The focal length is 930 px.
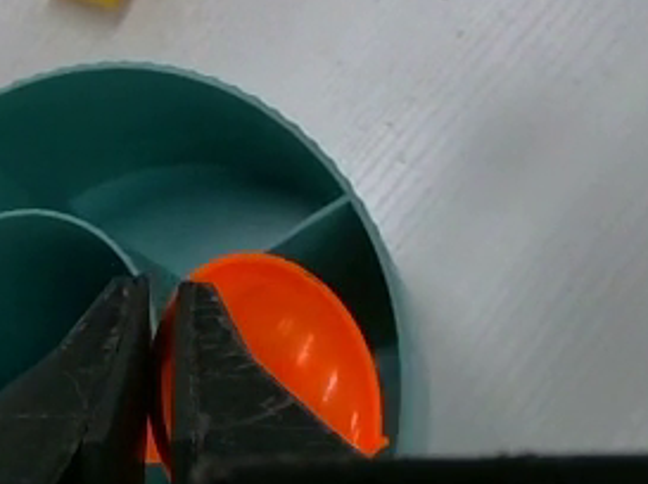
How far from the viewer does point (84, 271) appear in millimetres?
206

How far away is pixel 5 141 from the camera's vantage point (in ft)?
0.760

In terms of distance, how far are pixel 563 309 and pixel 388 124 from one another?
7.7 cm

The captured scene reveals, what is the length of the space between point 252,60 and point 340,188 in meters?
0.127

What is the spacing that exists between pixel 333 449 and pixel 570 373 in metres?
0.203

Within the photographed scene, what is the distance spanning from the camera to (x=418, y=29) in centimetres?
30.5

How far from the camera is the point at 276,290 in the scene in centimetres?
15.8

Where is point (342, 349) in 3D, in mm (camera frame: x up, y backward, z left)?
(-18, -159, -3)

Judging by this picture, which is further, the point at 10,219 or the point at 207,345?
the point at 10,219

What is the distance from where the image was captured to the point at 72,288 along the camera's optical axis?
213 millimetres

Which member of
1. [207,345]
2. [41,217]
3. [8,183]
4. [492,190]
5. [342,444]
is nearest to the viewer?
[342,444]

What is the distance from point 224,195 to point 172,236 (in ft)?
0.068

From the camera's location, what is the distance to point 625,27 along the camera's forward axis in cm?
29.4

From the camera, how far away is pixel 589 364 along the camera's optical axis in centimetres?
27.2

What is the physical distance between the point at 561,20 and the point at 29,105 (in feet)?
0.549

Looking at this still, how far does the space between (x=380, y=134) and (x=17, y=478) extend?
0.780 feet

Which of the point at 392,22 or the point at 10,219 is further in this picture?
the point at 392,22

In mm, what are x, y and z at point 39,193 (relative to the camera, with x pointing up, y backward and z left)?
(14, -255, 80)

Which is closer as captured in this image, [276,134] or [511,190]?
[276,134]

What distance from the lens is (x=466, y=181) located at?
0.953 ft

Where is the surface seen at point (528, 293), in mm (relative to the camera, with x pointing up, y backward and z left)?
(-14, -279, -58)

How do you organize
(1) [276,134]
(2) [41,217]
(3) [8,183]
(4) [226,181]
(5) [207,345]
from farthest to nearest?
(4) [226,181] > (3) [8,183] > (1) [276,134] > (2) [41,217] > (5) [207,345]

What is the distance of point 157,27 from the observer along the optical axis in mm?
324
